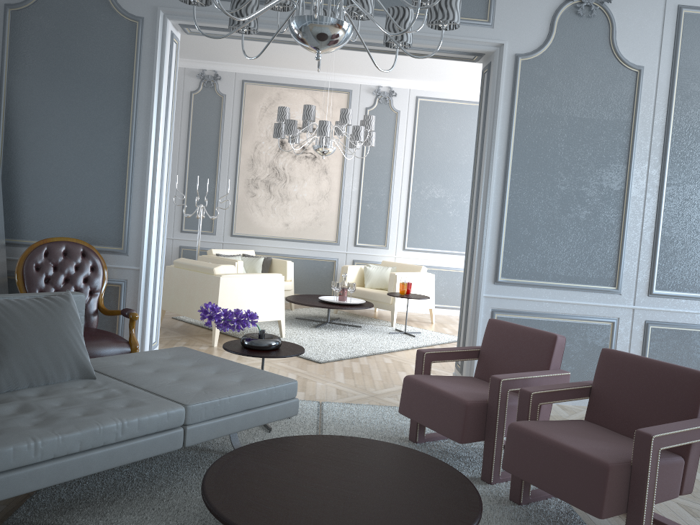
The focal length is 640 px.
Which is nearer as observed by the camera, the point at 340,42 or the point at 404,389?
the point at 340,42

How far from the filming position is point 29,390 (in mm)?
2308

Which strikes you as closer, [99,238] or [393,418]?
[393,418]

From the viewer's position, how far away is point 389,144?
756 cm

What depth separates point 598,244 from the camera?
4.04m

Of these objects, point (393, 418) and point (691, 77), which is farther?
point (691, 77)

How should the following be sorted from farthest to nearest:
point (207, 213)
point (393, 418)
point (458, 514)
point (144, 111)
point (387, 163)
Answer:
point (387, 163) → point (207, 213) → point (144, 111) → point (393, 418) → point (458, 514)

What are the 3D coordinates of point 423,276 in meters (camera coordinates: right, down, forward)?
(0.79, 0.15, 6.85)

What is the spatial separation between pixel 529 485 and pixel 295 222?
17.7 ft

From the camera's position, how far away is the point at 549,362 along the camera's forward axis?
2.92 metres

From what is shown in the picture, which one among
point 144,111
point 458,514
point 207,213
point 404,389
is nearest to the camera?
point 458,514

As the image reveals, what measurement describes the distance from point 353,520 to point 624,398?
1.32 meters

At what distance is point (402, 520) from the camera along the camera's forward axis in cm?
183

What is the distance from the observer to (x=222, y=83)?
7435 mm

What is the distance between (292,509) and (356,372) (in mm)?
2677

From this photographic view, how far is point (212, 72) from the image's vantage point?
292 inches

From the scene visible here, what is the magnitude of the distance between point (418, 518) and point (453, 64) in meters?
5.51

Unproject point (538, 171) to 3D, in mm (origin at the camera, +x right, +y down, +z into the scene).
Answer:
(1186, -576, 3995)

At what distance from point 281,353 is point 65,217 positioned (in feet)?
5.77

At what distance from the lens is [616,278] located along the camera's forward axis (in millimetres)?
4059

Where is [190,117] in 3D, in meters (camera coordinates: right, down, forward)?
(-1.86, -1.70, 7.44)

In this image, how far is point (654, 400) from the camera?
8.01 feet

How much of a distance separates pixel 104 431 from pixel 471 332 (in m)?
2.55
